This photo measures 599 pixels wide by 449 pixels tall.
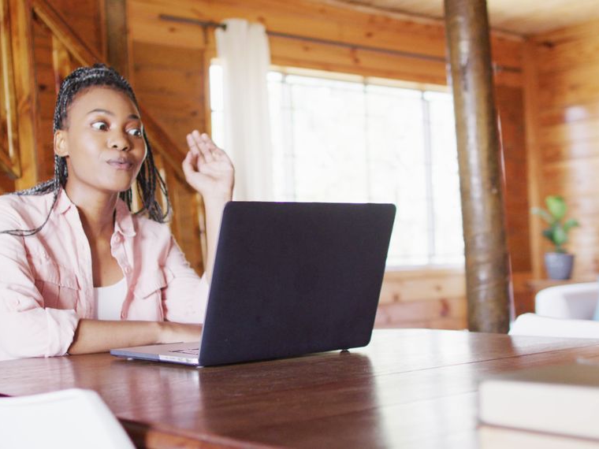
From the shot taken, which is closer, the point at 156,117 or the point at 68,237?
the point at 68,237

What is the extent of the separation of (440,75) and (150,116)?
3281mm

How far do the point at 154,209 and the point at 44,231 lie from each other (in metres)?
0.39

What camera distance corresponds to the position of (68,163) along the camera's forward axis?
6.05 feet

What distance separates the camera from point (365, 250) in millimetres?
1291

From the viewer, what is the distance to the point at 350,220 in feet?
4.10

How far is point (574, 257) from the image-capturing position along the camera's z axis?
6.14 metres

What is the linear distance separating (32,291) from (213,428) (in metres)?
0.92

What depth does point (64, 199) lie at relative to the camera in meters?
1.74

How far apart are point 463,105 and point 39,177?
1.92m

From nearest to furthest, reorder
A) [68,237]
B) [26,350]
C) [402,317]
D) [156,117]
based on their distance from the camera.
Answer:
[26,350], [68,237], [156,117], [402,317]

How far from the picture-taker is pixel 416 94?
6177mm

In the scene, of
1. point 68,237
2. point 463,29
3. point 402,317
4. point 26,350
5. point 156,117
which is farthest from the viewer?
point 402,317

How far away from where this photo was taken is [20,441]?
750 mm

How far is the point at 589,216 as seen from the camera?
21.3 feet

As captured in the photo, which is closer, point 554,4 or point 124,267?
point 124,267

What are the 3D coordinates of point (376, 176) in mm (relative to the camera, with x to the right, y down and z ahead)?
(551, -349, 5875)

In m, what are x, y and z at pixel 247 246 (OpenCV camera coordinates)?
(-0.07, 0.03, 1.12)

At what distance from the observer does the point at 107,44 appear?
438 cm

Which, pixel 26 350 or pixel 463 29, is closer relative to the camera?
pixel 26 350

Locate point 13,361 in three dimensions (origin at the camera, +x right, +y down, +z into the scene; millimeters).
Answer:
(-468, 226, 1310)

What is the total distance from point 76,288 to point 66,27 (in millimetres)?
1645

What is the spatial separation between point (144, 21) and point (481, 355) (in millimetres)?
3877
